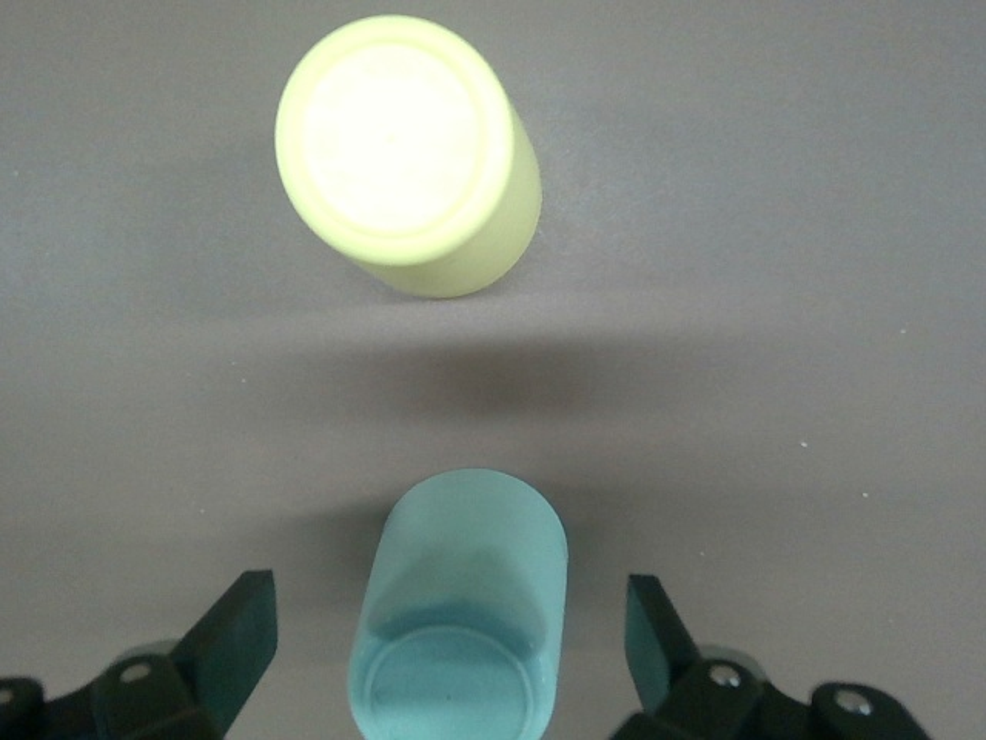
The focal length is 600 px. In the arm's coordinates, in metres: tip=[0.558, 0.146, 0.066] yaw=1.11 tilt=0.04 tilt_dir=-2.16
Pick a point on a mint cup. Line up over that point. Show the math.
Mint cup: at (456, 651)
Where the gripper would land: (457, 589)
Error right in the picture ≈ 0.000 m
Error up in the picture ≈ -0.010 m
Picture right, in the arm's axes = (cos(yaw), sin(yaw)) = (cos(1.11), sin(1.11)) = (0.445, 0.896)
Picture up, in the arm's axes = (-sin(yaw), cos(yaw)) = (-0.896, 0.445)
Move = error right × picture right + error up × picture up = 0.000 × (0.445, 0.896) + (-0.010) × (-0.896, 0.445) = (0.009, -0.004) m
Target = tip + move = (0.558, 0.146) + (0.009, -0.004) = (0.567, 0.142) m
Distance to move = √(0.009² + (-0.004)²) = 0.010 m
Lined up before moving (within 0.02 m)? 0.010 < 0.02, so yes
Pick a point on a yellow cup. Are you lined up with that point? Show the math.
Yellow cup: at (409, 162)
Where the gripper would land: (457, 589)
Error right in the picture ≈ -0.008 m
Error up in the picture ≈ 0.110 m
Picture right, in the arm's axes = (cos(yaw), sin(yaw)) = (cos(1.11), sin(1.11)) = (0.445, 0.896)
Picture up, in the arm's axes = (-sin(yaw), cos(yaw)) = (-0.896, 0.445)
Move = error right × picture right + error up × picture up = -0.008 × (0.445, 0.896) + 0.110 × (-0.896, 0.445) = (-0.102, 0.042) m
Target = tip + move = (0.558, 0.146) + (-0.102, 0.042) = (0.456, 0.188) m
Distance to move = √((-0.102)² + 0.042²) = 0.110 m
Lined up (within 0.02 m)? 0.110 ≥ 0.02, so no
